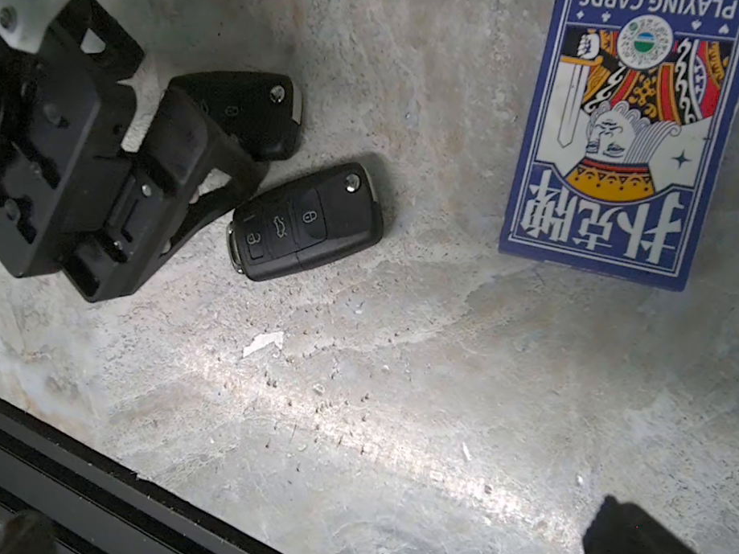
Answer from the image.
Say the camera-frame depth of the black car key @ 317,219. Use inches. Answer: 9 in.
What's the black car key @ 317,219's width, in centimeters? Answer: 4 cm.
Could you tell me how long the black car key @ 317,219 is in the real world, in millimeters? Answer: 67 mm.
